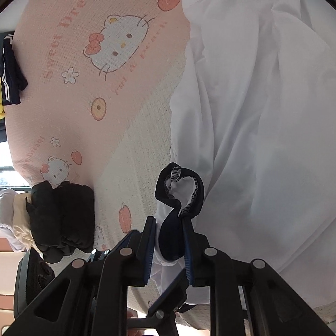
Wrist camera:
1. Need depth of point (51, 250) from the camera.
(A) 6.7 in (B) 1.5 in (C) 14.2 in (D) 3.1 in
(C) 14.2 in
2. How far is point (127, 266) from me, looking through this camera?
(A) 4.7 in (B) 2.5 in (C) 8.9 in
(B) 2.5 in
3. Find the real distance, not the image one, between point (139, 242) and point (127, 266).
0.8 in
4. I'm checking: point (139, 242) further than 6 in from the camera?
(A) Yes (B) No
(B) No
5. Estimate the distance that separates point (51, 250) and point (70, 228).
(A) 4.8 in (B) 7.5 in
(A) 4.8 in
